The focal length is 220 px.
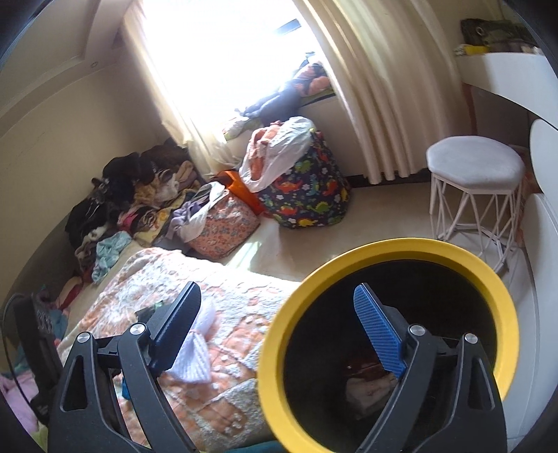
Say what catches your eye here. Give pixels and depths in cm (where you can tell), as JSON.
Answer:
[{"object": "floral bag", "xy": [223, 223], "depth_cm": 142.3}, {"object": "white stool", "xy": [474, 167]}]

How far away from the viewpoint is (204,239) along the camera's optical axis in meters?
1.389

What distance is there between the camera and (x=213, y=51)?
4.368ft

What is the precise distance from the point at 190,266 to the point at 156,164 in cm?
151.1

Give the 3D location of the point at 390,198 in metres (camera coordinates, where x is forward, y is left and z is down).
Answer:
(1.126, -0.663, -0.180)

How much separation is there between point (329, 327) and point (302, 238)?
3.263 feet

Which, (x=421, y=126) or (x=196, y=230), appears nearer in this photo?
(x=421, y=126)

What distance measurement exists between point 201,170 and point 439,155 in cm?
175.4

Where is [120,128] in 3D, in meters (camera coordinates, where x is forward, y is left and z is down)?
(1.848, 1.893, -1.216)

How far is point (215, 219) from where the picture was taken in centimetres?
139.0

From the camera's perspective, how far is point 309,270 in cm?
102.8

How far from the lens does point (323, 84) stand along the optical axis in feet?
3.323

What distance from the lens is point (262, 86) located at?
1.442m

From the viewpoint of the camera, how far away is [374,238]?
0.977 metres

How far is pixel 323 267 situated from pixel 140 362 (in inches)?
9.46

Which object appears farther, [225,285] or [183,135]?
[183,135]

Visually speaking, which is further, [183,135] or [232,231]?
[183,135]

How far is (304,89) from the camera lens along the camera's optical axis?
1.098 m
